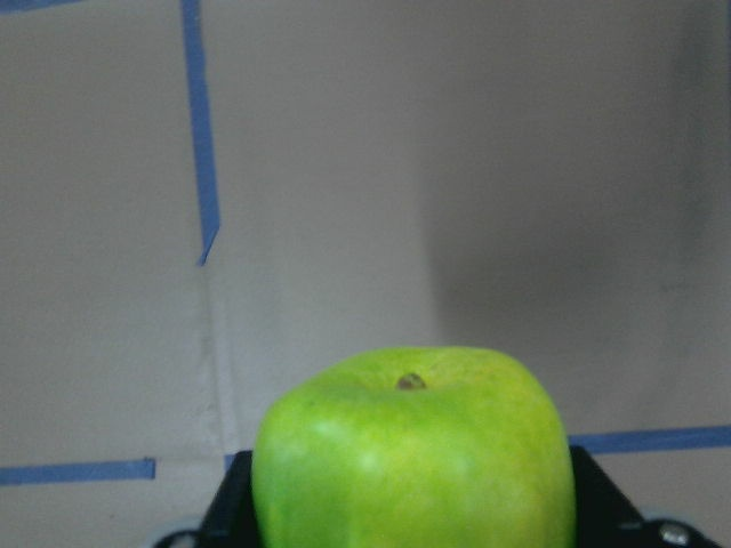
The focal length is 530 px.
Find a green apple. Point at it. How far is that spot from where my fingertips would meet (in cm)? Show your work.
Where the fingertips would meet: pixel (406, 465), depth: about 16.0 cm
Green apple: pixel (404, 448), depth: about 12.9 cm
Ahead = object depth - fingertip depth = 12.9 - 16.0 = -3.1 cm
Right of the fingertips: about -0.3 cm
Down from the fingertips: about -1.5 cm
Total distance = sqrt(ahead^2 + right^2 + down^2) = sqrt((-3.1)^2 + (-0.3)^2 + (-1.5)^2) = 3.5 cm
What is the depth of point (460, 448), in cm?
12.9
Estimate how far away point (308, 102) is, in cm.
24.7
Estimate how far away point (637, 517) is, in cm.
11.1
